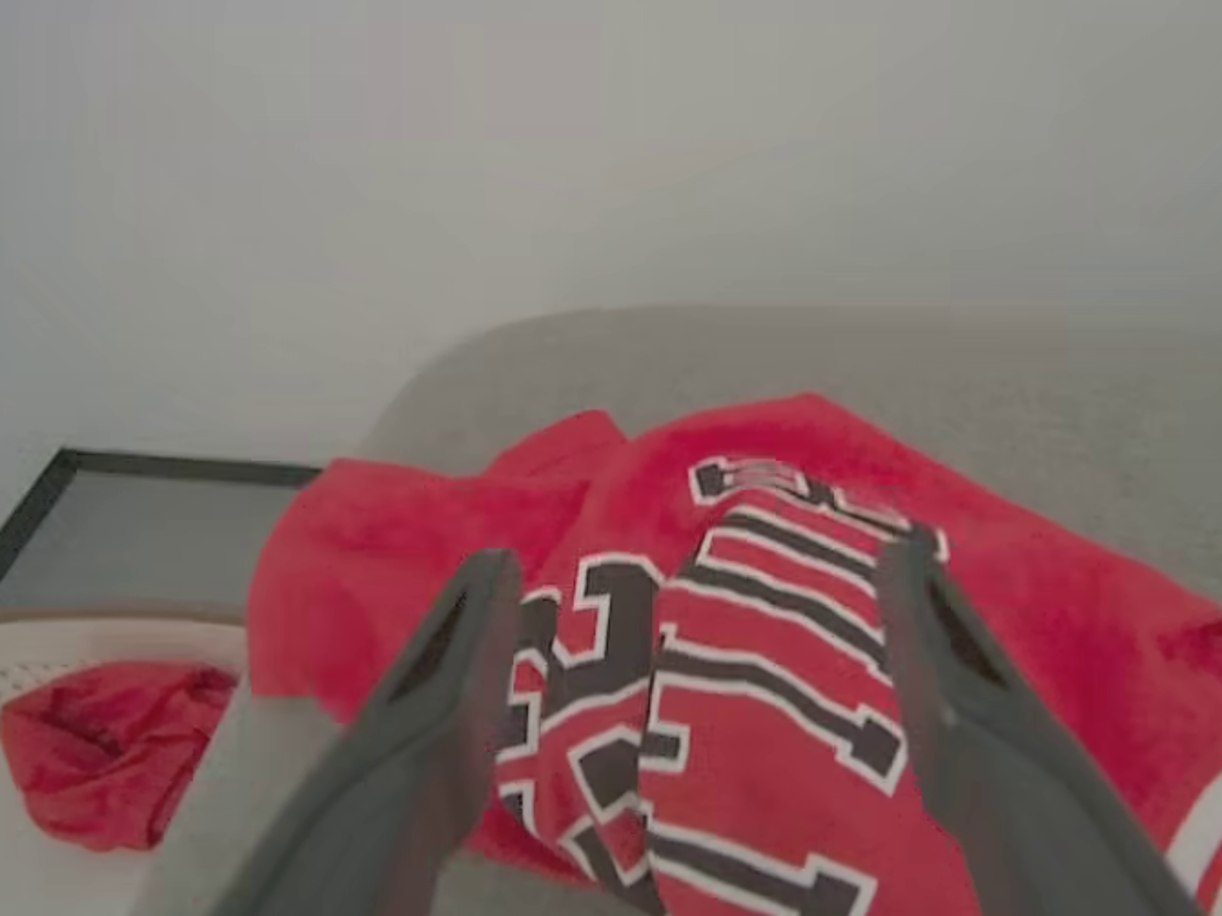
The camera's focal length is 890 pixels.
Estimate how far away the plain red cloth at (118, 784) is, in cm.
52.9
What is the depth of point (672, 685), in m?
0.181
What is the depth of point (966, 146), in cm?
48.2
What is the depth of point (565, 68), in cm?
48.1
